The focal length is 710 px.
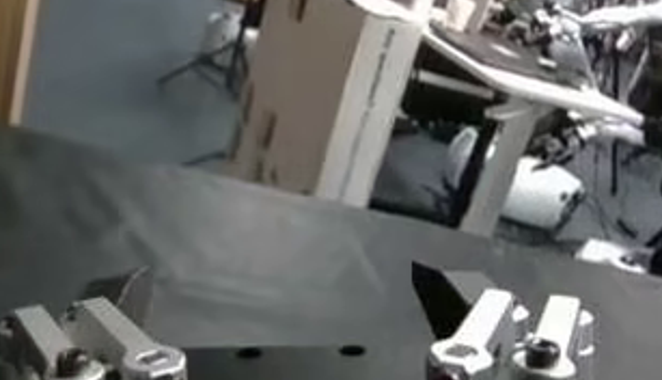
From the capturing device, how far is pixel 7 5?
1004 millimetres

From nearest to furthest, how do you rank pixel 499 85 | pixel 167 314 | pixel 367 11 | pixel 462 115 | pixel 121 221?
pixel 167 314 < pixel 121 221 < pixel 367 11 < pixel 499 85 < pixel 462 115

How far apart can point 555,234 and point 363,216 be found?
2662 mm

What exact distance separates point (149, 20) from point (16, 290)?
4238 millimetres

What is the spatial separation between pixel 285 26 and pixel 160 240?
1.217 m

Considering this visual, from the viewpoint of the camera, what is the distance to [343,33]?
1.288 m

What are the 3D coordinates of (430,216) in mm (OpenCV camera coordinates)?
(377, 98, 2840)

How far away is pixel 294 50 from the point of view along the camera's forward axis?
5.059 ft

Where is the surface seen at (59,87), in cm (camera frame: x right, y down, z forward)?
(-116.6, -43.5, 290.9)

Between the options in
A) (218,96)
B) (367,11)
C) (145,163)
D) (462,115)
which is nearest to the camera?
(145,163)

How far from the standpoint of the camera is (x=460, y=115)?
4.025m

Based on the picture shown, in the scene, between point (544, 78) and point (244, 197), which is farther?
point (544, 78)

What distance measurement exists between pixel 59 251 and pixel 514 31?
2.620 m

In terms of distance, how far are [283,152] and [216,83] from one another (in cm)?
225.2

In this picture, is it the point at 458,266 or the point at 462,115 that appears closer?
the point at 458,266

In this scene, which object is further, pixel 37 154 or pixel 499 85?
pixel 499 85

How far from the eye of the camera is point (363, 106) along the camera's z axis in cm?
128.0

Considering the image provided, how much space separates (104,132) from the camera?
265.9 cm

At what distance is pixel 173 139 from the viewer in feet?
9.272

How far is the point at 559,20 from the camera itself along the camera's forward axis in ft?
9.238

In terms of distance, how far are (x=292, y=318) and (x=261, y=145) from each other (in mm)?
1231

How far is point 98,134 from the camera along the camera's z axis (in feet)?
8.590

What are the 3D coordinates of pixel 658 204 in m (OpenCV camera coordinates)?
(1.753, 0.062, 4.034)
